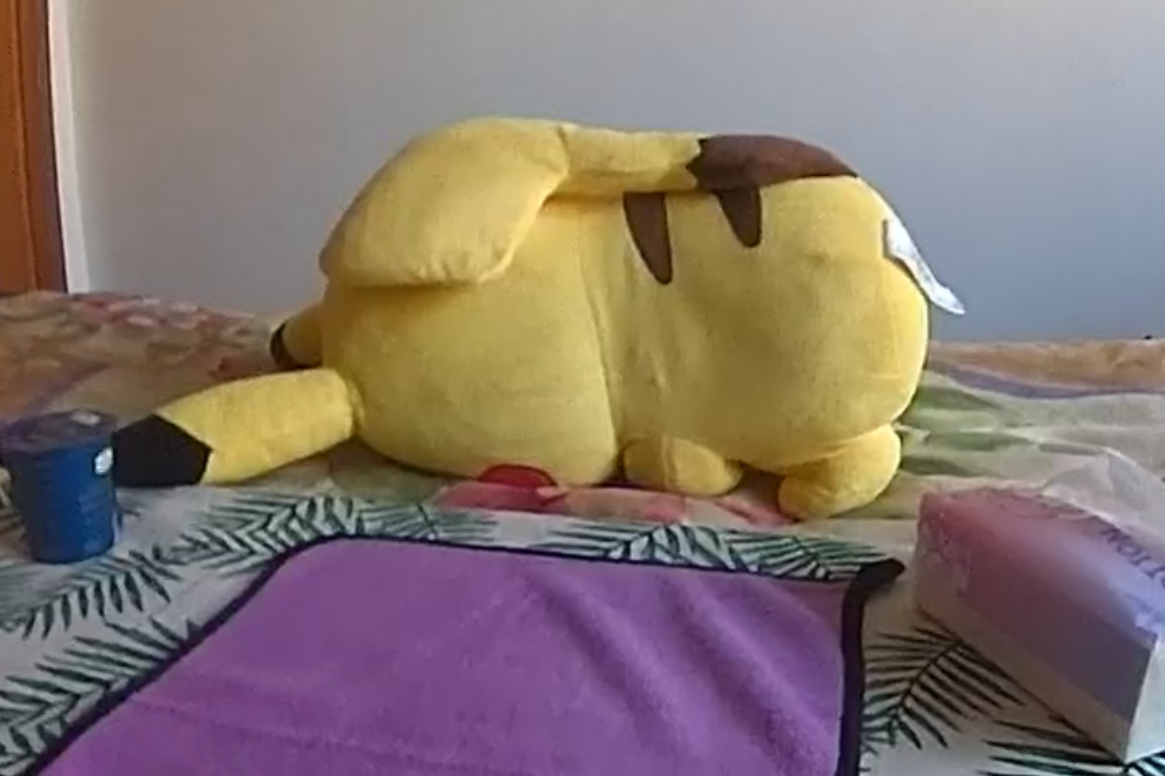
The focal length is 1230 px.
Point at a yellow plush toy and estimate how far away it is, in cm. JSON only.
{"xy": [580, 306], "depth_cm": 73.3}
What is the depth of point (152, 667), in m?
0.497
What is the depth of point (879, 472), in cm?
75.0
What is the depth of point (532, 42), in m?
1.702
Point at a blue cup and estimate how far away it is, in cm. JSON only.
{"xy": [54, 464], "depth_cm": 56.8}
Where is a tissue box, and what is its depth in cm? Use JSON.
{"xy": [1134, 620], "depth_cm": 43.6}
